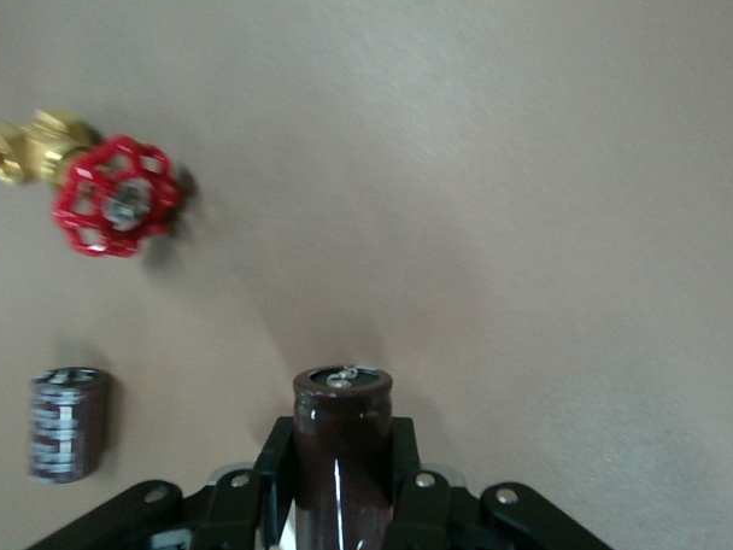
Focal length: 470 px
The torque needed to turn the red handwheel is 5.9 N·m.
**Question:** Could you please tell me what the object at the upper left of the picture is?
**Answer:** It is a brass valve with a red handle.

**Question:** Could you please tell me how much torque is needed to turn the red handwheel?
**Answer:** 5.9 N·m

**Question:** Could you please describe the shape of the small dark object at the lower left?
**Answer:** It is shaped like a short cylinder.

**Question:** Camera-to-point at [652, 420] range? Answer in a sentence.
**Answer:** The camera is separated from the point at [652, 420] by 0.18 meters.

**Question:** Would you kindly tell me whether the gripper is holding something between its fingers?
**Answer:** Yes, the gripper is holding a dark brown cylinder.

